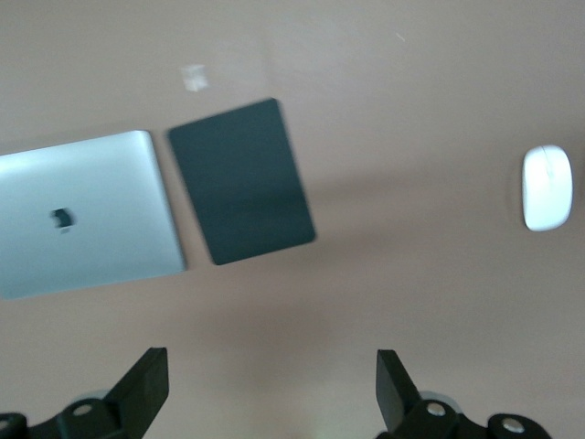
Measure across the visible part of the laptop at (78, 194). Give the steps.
Real size ~ 21.2 cm
Edges: (71, 144), (93, 285)
Apparent size = sqrt((93 - 71)**2 + (285 - 144)**2) = 143 px
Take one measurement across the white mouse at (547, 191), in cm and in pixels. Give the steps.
Real size ~ 12.0 cm
Edges: (547, 145), (547, 230)
Apparent size = 230 - 145 = 85 px
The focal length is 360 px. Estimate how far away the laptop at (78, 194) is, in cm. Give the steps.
Depth = focal length * real size / apparent size = 360 * 21.2 / 143 = 53.4 cm
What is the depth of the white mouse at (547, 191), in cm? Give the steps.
Depth = focal length * real size / apparent size = 360 * 12.0 / 85 = 50.8 cm
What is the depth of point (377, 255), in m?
0.524
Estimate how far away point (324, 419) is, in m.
0.615
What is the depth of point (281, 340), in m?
0.571
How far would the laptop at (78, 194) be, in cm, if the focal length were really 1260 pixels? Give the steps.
Depth = focal length * real size / apparent size = 1260 * 21.2 / 143 = 186.8 cm
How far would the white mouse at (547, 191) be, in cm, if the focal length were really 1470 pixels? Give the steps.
Depth = focal length * real size / apparent size = 1470 * 12.0 / 85 = 207.5 cm
